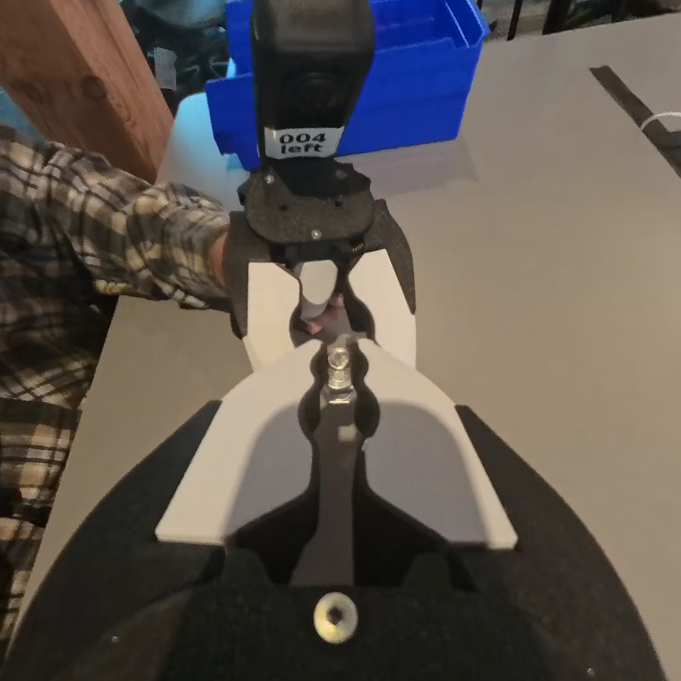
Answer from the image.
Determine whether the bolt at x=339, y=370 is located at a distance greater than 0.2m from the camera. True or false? False.
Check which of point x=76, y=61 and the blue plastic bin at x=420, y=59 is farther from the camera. point x=76, y=61
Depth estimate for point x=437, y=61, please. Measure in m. 0.382
